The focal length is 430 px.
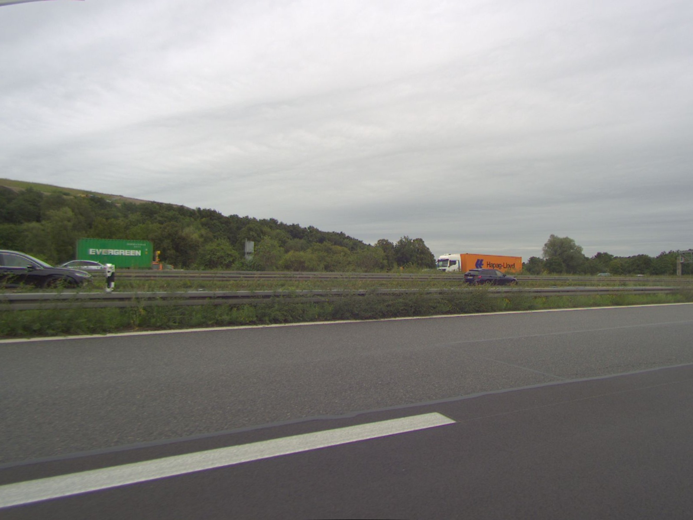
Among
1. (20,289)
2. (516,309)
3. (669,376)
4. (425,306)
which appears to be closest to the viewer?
(669,376)

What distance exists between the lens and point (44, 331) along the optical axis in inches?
320

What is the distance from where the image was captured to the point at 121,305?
929cm

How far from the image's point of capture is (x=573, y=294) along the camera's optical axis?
17146 mm

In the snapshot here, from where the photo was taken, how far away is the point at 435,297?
12.8 m

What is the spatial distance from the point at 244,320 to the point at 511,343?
584cm

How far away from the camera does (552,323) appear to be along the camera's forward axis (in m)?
11.0

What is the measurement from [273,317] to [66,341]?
4156 millimetres

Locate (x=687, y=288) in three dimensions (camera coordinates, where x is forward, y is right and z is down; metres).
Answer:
(21.95, 18.04, 1.48)

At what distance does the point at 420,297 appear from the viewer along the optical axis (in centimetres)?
1272

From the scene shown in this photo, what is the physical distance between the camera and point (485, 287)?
14.4 metres

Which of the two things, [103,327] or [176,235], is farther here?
[176,235]

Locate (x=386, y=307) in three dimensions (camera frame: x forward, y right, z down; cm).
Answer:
(1233, 117, 134)

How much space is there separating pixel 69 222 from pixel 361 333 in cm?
8116

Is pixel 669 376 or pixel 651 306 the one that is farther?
pixel 651 306

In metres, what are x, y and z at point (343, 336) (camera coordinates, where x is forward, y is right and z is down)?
(8.40, -0.05, 1.44)

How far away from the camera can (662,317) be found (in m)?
13.1

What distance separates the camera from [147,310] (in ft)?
30.6

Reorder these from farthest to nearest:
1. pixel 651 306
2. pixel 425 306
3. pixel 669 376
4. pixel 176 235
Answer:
1. pixel 176 235
2. pixel 651 306
3. pixel 425 306
4. pixel 669 376

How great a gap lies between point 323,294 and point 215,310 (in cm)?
276

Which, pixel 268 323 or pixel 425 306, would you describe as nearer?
pixel 268 323

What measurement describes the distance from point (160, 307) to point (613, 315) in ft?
42.6

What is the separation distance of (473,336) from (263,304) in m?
5.04
